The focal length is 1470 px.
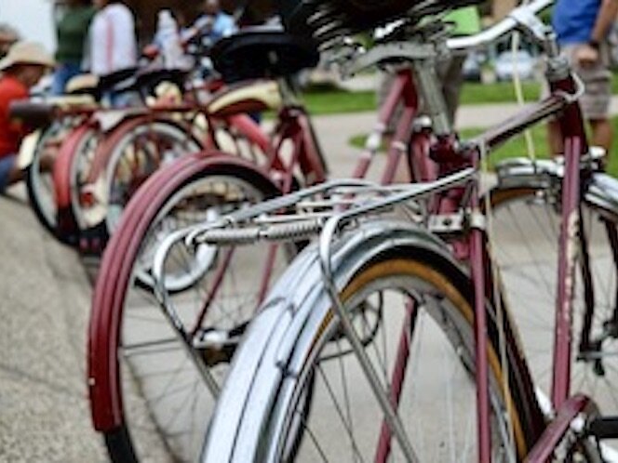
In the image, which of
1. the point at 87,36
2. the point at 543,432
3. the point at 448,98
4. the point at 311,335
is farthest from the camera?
the point at 87,36

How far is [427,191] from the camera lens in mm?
2157

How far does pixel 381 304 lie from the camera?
2506mm

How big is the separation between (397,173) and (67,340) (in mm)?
1457

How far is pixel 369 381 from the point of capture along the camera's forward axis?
6.51 ft

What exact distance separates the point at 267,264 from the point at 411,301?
5.80 feet

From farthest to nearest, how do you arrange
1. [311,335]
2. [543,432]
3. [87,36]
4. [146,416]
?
[87,36]
[146,416]
[543,432]
[311,335]

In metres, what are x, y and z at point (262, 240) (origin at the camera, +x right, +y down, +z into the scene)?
(-0.06, 0.01, 2.07)

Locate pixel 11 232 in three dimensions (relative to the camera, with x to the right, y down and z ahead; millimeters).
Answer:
(-1545, 7, 7658)

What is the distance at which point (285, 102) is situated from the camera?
469 cm

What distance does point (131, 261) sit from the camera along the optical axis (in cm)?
359

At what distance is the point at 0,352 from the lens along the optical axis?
450 centimetres

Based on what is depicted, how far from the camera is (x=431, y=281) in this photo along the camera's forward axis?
2.30 m

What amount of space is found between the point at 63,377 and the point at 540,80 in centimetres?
199

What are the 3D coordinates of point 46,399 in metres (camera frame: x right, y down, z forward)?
(-0.74, 0.48, 4.17)

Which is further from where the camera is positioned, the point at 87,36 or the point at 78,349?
the point at 87,36

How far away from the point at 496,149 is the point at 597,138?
11.7 feet

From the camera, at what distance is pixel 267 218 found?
2.14m

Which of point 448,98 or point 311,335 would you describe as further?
point 448,98

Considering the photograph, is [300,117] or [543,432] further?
[300,117]

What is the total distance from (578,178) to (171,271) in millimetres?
2514

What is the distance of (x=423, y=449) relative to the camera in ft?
9.15

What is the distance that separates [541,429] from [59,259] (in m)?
5.27
